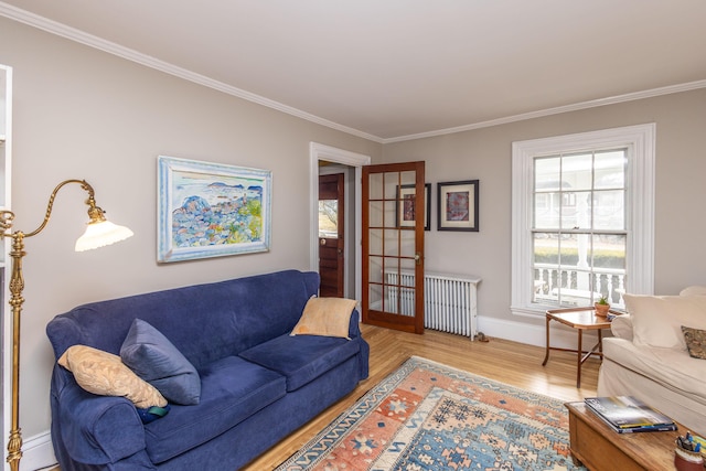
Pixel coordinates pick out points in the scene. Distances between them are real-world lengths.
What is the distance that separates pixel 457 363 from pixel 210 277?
2366mm

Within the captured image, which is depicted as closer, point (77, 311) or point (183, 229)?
point (77, 311)

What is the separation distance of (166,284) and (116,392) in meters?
1.11

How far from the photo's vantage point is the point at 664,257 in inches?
116

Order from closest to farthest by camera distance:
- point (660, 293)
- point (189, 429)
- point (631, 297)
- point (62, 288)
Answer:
point (189, 429), point (62, 288), point (631, 297), point (660, 293)

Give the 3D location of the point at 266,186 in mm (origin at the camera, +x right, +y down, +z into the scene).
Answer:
(-796, -446, 3113)

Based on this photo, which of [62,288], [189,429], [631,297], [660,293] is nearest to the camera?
[189,429]

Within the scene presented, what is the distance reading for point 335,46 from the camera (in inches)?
85.7

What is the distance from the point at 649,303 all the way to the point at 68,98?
3945 millimetres

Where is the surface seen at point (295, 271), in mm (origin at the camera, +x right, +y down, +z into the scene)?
(-532, 335, 3113)

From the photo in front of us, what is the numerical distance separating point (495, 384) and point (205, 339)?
2.29 meters

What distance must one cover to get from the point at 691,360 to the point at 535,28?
2.16 meters

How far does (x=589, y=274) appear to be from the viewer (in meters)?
3.38

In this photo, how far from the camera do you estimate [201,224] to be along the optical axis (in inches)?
103

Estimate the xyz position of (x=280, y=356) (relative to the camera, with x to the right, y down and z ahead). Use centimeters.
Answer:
(-49, 82, 228)

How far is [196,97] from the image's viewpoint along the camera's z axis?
2.63 meters

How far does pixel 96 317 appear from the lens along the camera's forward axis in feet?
6.13

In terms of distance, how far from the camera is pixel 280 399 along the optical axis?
6.72 ft

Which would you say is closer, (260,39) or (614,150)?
(260,39)

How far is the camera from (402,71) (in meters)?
2.53

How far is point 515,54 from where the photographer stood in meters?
2.28

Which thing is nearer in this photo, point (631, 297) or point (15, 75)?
point (15, 75)

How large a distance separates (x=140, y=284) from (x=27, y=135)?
3.47 feet
